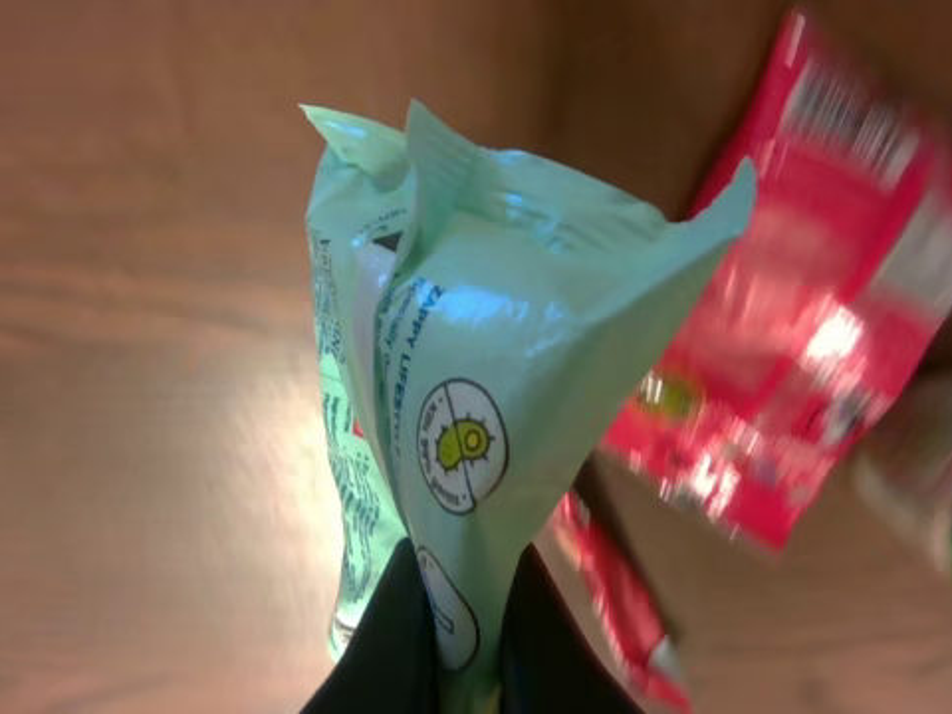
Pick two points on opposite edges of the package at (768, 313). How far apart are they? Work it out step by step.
Physical span ≈ 15.2 cm
Edge pixels: (654, 481), (909, 108)
Span in the image = sqrt((909 - 654)^2 + (481 - 108)^2) = 452 px
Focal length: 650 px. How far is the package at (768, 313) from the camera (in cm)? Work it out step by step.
Distance = focal length * physical span / span in the image = 650 * 15.2 / 452 = 21.9 cm
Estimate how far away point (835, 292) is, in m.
0.211
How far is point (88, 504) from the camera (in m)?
0.294
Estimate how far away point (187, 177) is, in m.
0.244
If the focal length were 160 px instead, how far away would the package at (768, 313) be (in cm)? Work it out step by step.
Distance = focal length * physical span / span in the image = 160 * 15.2 / 452 = 5.4 cm
